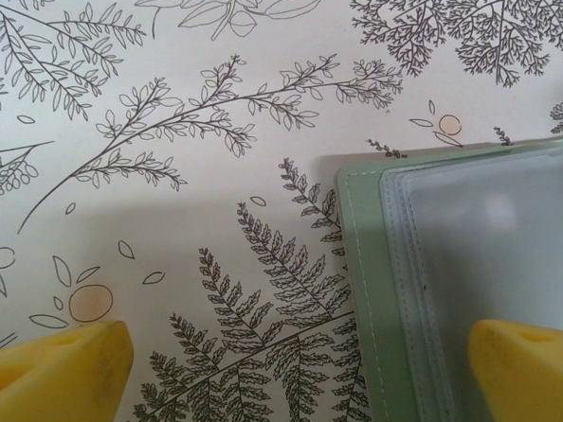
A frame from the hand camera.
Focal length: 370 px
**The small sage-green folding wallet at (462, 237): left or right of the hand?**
Right

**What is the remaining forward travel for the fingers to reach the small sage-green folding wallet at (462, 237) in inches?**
About 1.0 inches

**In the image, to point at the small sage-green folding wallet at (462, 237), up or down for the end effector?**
Up

